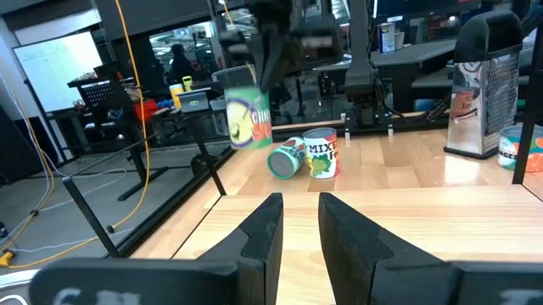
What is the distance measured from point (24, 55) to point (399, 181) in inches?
183.90

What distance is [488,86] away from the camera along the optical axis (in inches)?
18.34

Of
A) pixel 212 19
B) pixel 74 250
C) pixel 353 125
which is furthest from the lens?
pixel 212 19

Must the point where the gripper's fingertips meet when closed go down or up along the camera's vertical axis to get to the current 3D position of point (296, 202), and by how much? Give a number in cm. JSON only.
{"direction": "down", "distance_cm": 4.7}

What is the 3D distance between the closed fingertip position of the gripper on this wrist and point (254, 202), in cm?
30.0

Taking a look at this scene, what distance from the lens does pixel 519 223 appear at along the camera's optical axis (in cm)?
27.1

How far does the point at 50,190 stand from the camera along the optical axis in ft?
11.271

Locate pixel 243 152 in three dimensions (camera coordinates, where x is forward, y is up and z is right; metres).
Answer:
(0.772, 0.010, -0.085)

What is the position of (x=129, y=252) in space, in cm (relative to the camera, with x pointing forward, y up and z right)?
(40.9, -14.6, -21.7)

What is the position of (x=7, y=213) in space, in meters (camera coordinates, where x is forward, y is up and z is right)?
(2.956, -0.632, -2.896)

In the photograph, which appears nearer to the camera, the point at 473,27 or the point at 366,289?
the point at 366,289

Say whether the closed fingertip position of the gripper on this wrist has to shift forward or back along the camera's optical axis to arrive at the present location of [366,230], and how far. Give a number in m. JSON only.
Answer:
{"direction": "back", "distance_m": 0.036}

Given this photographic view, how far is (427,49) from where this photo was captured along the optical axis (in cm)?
115.0

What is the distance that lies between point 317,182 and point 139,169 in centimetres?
292.3

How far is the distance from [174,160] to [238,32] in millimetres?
3371

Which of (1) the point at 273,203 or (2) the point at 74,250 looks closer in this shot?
(1) the point at 273,203

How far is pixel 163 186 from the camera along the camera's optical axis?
2909 mm

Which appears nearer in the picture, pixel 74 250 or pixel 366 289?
pixel 366 289

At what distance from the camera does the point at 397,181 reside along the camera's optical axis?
0.476m

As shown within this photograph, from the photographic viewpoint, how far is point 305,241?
0.302 m

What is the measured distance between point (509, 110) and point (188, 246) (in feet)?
1.979

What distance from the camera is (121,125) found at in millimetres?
2277

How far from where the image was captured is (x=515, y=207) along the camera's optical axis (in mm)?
295

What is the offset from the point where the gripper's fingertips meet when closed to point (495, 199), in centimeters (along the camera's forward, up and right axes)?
(20.4, -3.2, 24.5)

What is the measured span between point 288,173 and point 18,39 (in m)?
4.739

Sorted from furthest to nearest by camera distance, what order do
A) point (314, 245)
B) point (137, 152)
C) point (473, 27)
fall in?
point (137, 152) → point (473, 27) → point (314, 245)

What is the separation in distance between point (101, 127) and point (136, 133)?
286mm
